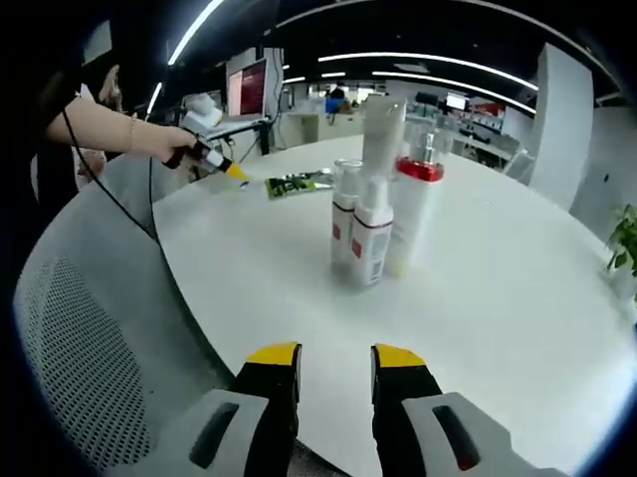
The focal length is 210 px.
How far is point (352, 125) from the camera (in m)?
2.487
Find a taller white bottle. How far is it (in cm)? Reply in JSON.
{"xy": [372, 213], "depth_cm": 16.3}
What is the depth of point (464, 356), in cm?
15.3
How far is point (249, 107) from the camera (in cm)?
63.2
